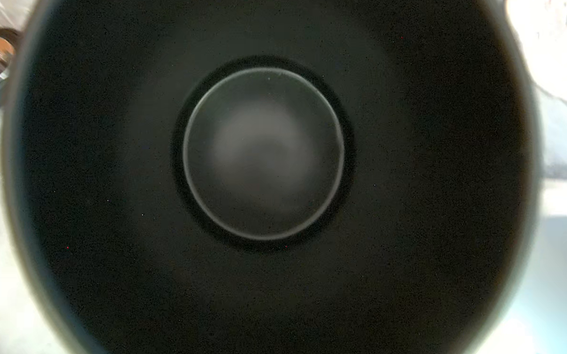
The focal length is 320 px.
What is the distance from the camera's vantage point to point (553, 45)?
9.33 inches

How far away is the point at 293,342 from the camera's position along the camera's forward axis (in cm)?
10.2

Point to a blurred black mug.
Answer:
(265, 148)

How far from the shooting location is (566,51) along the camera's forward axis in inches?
9.37

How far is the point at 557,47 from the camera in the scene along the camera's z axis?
237 millimetres

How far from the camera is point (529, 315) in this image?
18.6cm

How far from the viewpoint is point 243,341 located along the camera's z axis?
79 mm

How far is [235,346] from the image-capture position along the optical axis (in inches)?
3.90

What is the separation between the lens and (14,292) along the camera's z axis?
0.205 metres
